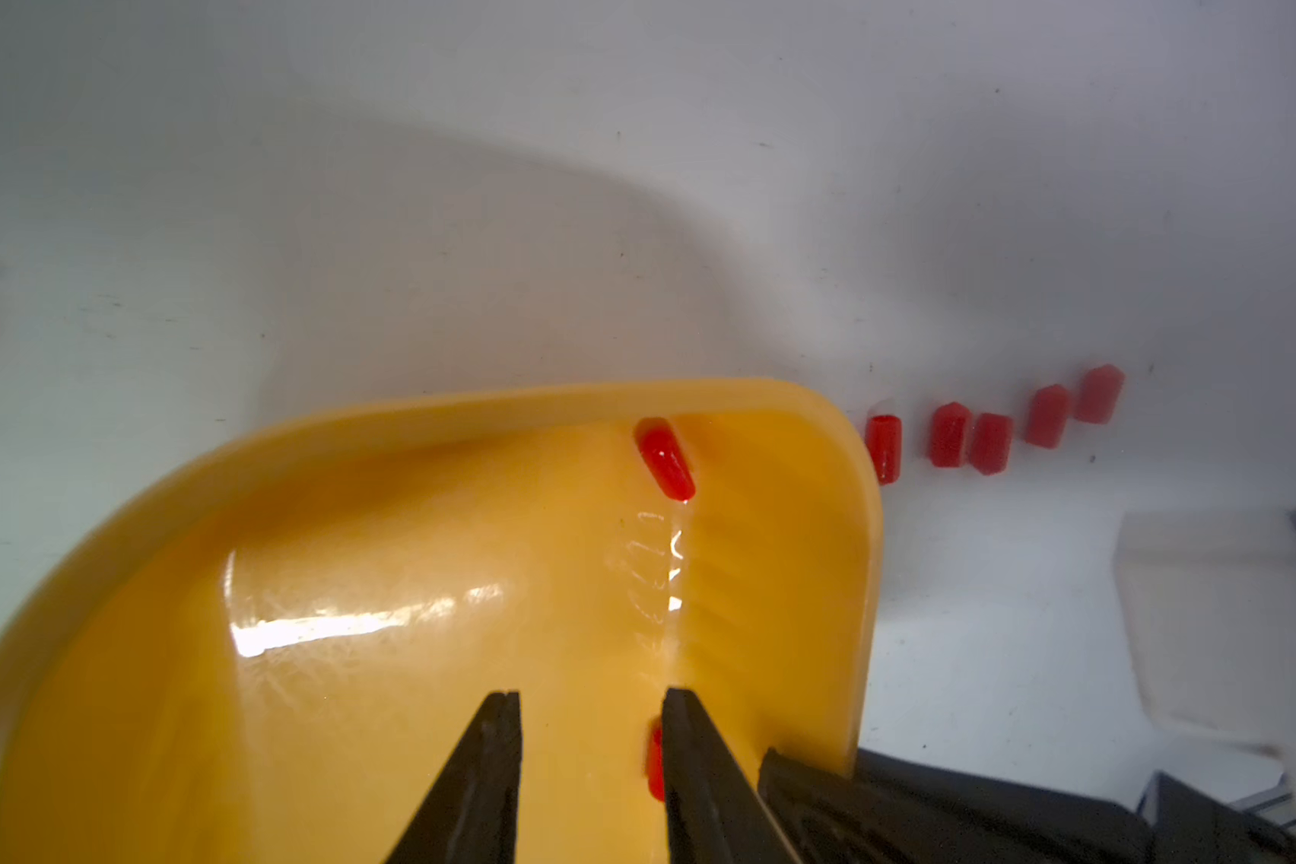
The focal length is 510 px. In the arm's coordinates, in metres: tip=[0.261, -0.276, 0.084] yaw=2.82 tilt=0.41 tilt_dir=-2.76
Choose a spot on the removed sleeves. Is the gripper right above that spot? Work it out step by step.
Removed sleeves: at (990, 441)
Spot straight below the gripper: (529, 552)
Gap right in the picture ~ 0.188 m
Gap up in the picture ~ 0.020 m
Picture right, in the arm's axes = (cos(yaw), sin(yaw)) = (cos(2.82), sin(2.82)) = (-0.949, 0.316)
Picture up, in the arm's axes = (-sin(yaw), cos(yaw)) = (-0.316, -0.949)
Move = gap right * picture right + gap up * picture up = 0.188 * (-0.949, 0.316) + 0.020 * (-0.316, -0.949) = (-0.185, 0.040) m
New position = tip + move = (0.261, -0.276) + (-0.185, 0.040) = (0.076, -0.236) m
Length of the move = sqrt((-0.185)**2 + 0.040**2) = 0.189 m
Lined up (within 0.02 m)? 0.189 >= 0.02, so no
